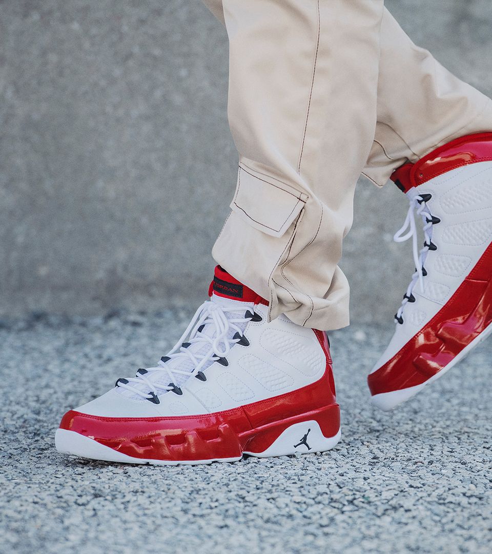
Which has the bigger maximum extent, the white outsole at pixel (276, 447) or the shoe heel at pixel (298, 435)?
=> The white outsole.
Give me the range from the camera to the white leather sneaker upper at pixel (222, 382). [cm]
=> 110.9 cm.
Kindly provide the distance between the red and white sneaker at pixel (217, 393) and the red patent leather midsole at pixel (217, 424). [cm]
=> 3.4 cm.
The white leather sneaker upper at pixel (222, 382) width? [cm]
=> 11.2 cm.
